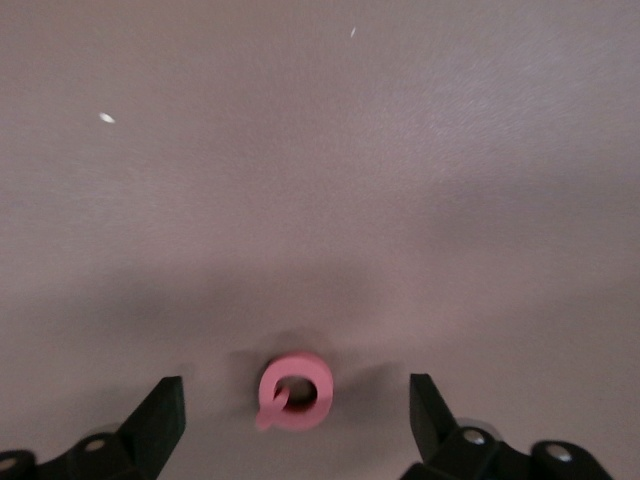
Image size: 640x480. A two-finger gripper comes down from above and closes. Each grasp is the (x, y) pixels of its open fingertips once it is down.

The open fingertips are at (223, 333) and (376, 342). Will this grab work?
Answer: No

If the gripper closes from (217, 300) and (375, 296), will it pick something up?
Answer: No

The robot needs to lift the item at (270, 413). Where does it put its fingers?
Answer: [[235, 385], [355, 388]]

